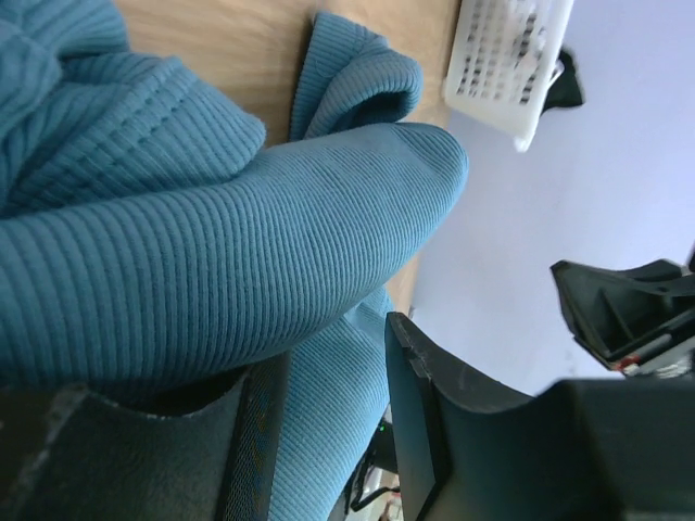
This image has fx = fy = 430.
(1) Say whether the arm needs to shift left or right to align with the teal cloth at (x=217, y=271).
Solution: Left.
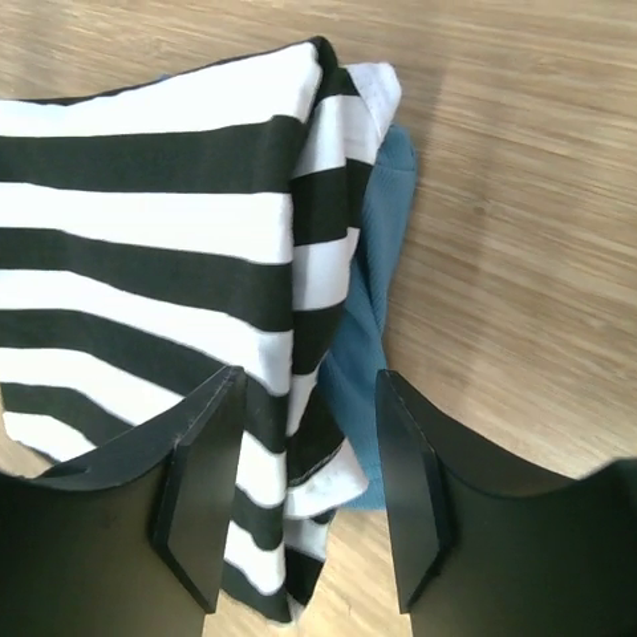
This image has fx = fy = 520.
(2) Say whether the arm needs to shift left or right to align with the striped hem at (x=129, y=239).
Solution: Left.
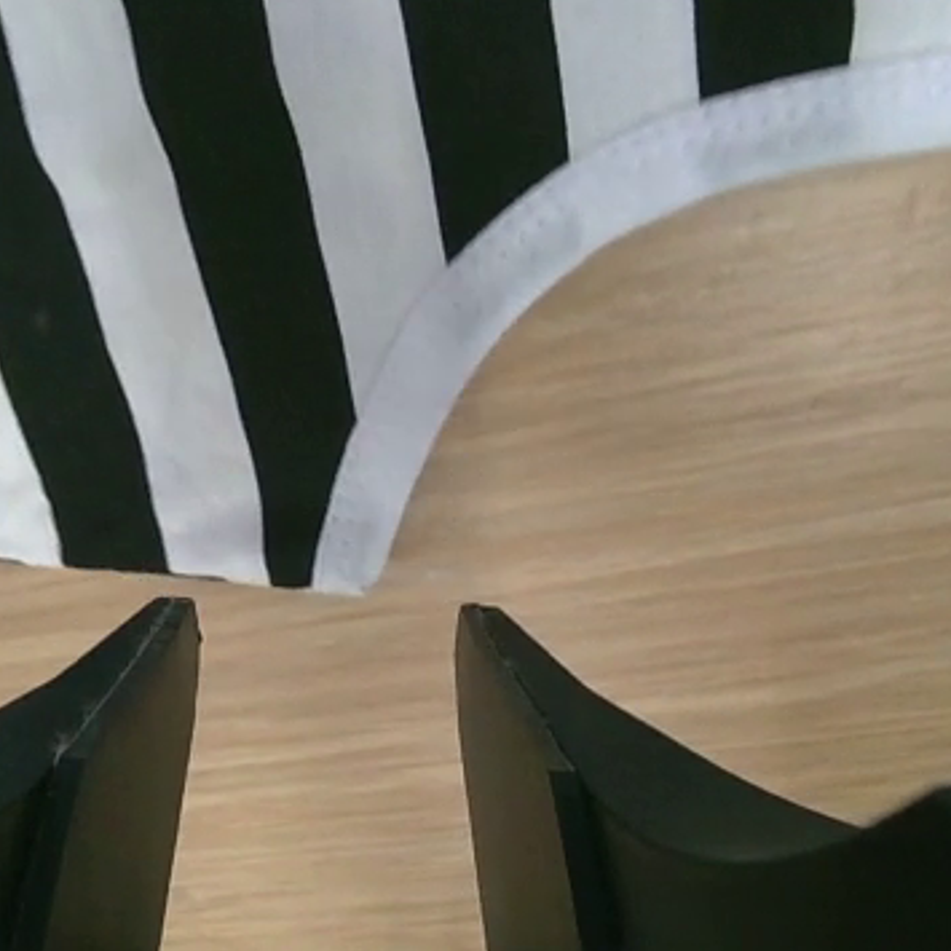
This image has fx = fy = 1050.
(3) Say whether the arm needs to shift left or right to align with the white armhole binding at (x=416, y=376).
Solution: Right.
